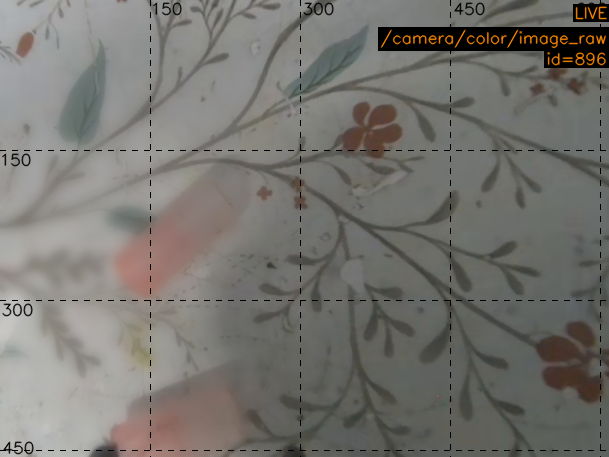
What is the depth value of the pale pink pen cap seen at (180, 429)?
12.8 cm
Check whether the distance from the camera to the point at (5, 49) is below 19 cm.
yes
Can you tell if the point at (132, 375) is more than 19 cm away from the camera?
no
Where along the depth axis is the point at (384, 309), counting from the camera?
13.3 cm
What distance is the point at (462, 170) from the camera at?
13.6 cm
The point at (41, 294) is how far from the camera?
13.0 cm
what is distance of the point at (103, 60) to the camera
13.6 cm
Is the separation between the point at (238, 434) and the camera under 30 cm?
yes
